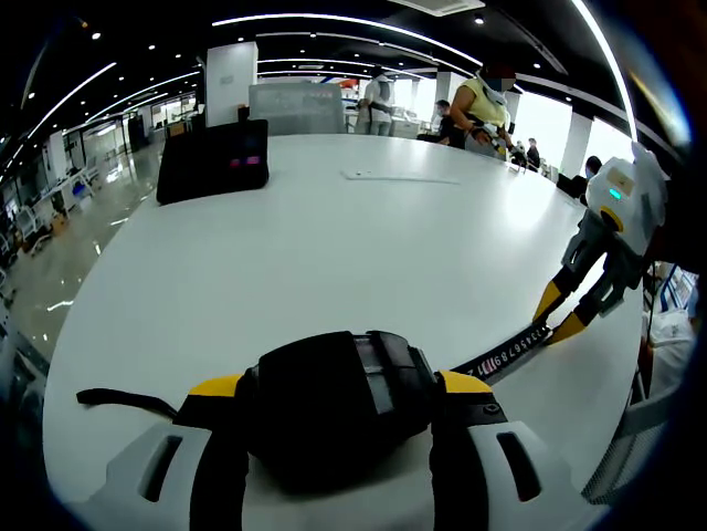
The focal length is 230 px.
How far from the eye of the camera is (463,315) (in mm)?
205

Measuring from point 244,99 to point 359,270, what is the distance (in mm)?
5499

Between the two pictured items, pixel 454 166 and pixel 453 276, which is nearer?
pixel 453 276

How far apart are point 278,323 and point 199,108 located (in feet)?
19.393

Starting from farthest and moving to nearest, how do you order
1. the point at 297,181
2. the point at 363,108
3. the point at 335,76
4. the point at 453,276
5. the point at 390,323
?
the point at 335,76 > the point at 363,108 > the point at 297,181 > the point at 453,276 > the point at 390,323

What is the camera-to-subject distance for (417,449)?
0.110 meters

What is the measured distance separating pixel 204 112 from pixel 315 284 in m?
5.702

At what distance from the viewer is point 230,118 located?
12.435ft

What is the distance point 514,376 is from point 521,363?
19mm

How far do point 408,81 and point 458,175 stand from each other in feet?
22.063

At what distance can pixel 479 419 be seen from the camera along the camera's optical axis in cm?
6.2

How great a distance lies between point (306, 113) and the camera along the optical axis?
36.55 inches

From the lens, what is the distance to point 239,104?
369.3cm

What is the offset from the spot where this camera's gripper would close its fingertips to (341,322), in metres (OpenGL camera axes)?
(-0.009, 0.016, -0.071)

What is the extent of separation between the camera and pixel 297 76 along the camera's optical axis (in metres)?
4.621

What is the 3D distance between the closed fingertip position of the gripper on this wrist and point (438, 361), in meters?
0.084

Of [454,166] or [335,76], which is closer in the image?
[454,166]

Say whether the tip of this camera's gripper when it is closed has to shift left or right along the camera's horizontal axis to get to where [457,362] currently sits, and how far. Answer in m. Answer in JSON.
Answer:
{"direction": "right", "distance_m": 0.085}

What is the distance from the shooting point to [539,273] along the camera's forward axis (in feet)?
0.874

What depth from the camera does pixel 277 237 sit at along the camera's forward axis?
27.0 centimetres

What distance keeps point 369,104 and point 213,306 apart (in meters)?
2.776

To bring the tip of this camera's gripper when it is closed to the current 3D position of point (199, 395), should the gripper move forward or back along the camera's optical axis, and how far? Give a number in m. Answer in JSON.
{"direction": "back", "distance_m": 0.044}

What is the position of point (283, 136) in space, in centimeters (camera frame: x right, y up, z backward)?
(-26.9, 55.1, -82.9)

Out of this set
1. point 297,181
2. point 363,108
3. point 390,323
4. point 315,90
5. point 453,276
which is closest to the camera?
point 390,323

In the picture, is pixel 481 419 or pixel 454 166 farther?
pixel 454 166

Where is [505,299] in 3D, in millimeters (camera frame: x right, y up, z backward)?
(181, -34, -225)

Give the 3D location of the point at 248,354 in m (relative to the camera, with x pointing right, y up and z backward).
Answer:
(-0.074, -0.062, -0.154)
